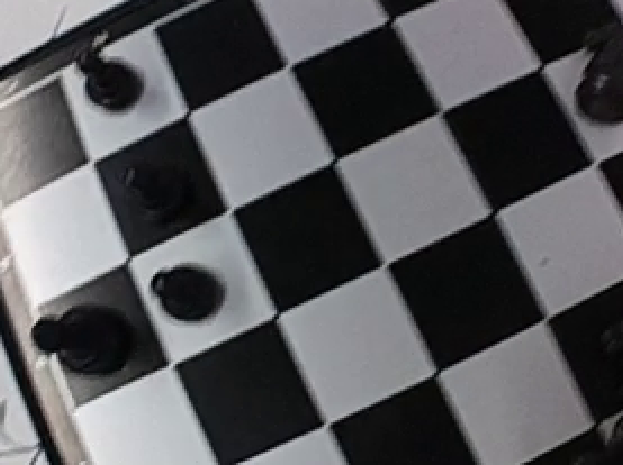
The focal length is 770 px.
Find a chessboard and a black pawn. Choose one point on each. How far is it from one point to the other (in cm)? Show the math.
Chessboard: at (423, 239), depth ~ 20.3 cm
Black pawn: at (190, 290), depth ~ 19.9 cm
Difference across the image ~ 6.3 cm
Depth difference = 20.3 - 19.9 = 0.4 cm
Total distance = sqrt(difference across the image**2 + depth difference**2) = sqrt(6.3**2 + 0.4**2) = 6.3 cm
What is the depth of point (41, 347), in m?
0.17
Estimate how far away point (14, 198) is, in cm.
21.3
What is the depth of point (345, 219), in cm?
20.5
